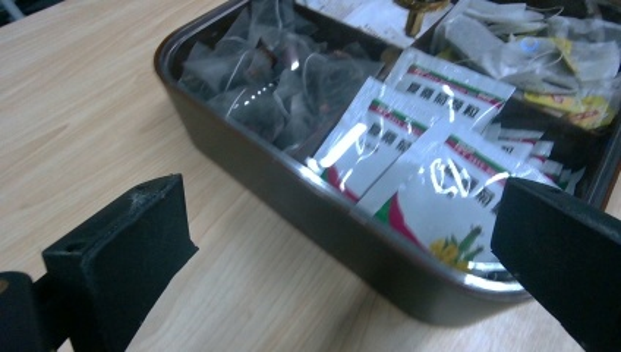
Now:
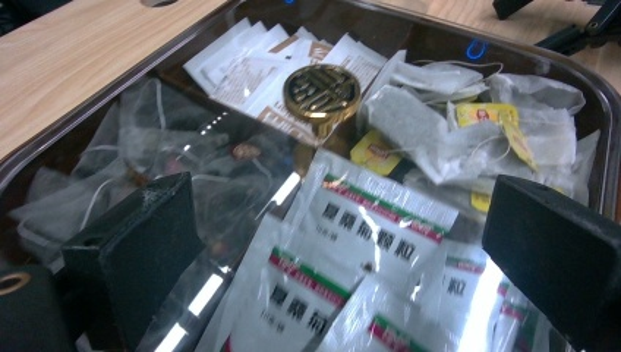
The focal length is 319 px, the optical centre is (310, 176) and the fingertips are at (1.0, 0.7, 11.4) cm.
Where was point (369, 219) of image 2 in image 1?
[444, 92]
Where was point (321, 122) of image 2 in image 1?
[419, 8]
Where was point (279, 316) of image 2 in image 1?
[374, 143]
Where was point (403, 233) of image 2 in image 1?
[470, 101]
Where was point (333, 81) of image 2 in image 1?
out of view
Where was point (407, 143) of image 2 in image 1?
[475, 55]
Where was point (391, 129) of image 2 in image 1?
[463, 44]
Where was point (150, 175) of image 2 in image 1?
[277, 51]
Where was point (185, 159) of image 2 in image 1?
[300, 45]
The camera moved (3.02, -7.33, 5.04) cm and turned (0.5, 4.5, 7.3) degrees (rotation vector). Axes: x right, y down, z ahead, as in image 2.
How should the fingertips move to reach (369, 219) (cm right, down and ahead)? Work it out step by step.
In image 1: (444, 92)
Lens distortion: small
Corrected for the turn = (444, 92) rotated by (-0.5, -4.5, -7.3) degrees = (404, 83)
Disparity in y = 83 - 219 = -136 px
Pixels from centre = 83 - 176 = -93 px
Depth = (focal length * move down - pixels from centre * move ahead) / disparity = (319 * (-7.33) - (-93) * 5.04) / (-136) = (-2338.27 - (-468.72)) / (-136) = -1869.55 / (-136) = 13.7 cm
Right of the camera = (x - centre x) * depth / focal length = (369 - 310) * 13.7 / 319 = 2.5 cm
Down from the camera = (y - centre y) * depth / focal length = (219 - 176) * 13.7 / 319 = 1.8 cm
From the fingertips = (right, down, depth) - fingertips = (2.5, 1.8, 13.7) - (1.0, 0.7, 11.4) = (1.5, 1.1, 2.3) cm
Would closing now pinch that exact spot? no
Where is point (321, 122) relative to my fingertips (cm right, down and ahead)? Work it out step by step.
In image 1: (419, 8)
Lens distortion: small
Corrected for the turn = (419, 8) rotated by (-0.5, -4.5, -7.3) degrees = (370, 4)
Disparity in y = 4 - 122 = -118 px
Pixels from centre = 4 - 176 = -172 px
Depth = (focal length * move down - pixels from centre * move ahead) / disparity = (319 * (-7.33) - (-172) * 5.04) / (-118) = (-2338.27 - (-866.88)) / (-118) = -1471.39 / (-118) = 12.5 cm
Right of the camera = (x - centre x) * depth / focal length = (321 - 310) * 12.5 / 319 = 0.4 cm
Down from the camera = (y - centre y) * depth / focal length = (122 - 176) * 12.5 / 319 = -2.1 cm
From the fingertips = (right, down, depth) - fingertips = (0.4, -2.1, 12.5) - (1.0, 0.7, 11.4) = (-0.6, -2.8, 1.1) cm
Would closing now pinch that exact spot? no
